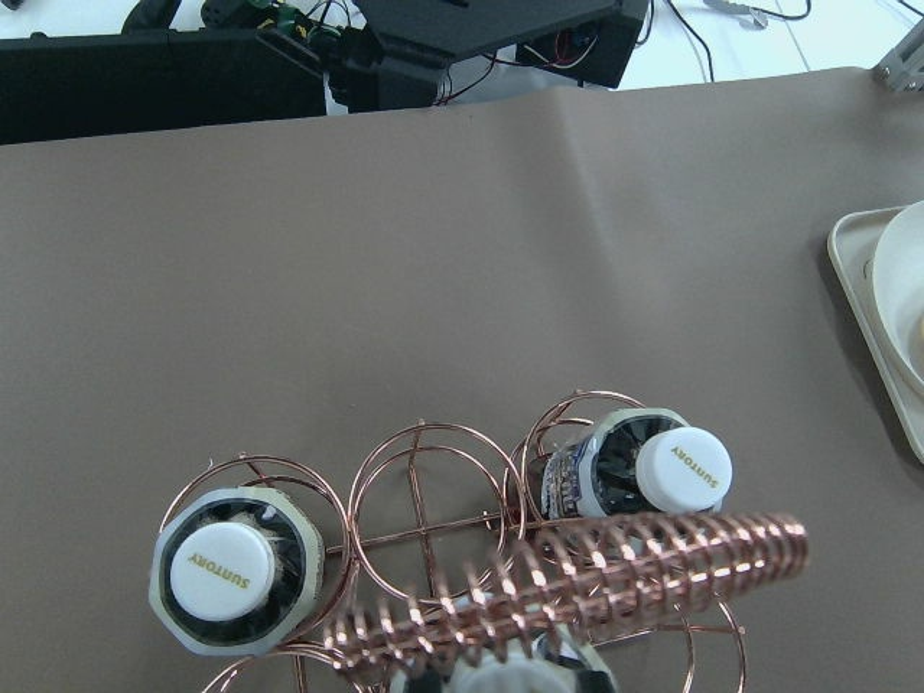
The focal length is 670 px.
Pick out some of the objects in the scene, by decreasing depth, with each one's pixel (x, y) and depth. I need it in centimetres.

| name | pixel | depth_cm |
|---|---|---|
| white tray | [852, 241] | 54.4 |
| bottle with white cap | [634, 459] | 26.4 |
| bottle with white cap | [237, 569] | 20.6 |
| copper wire rack | [612, 582] | 17.0 |

